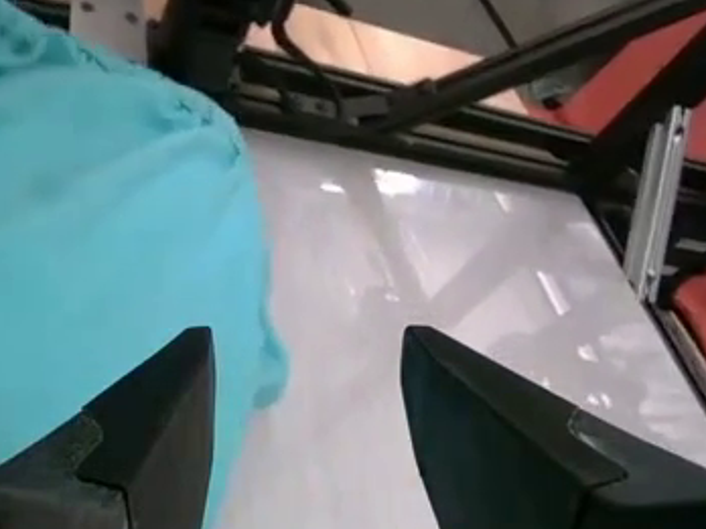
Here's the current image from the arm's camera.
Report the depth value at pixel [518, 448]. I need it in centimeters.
Approx. 7.2 centimeters.
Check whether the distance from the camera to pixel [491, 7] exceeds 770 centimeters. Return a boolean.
False
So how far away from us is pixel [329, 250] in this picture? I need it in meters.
Approx. 0.423 meters.
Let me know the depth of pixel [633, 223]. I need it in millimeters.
Approx. 580 millimeters.
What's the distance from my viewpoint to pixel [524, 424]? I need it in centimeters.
Approx. 7.4 centimeters.
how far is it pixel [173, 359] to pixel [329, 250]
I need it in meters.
Approx. 0.335 meters.
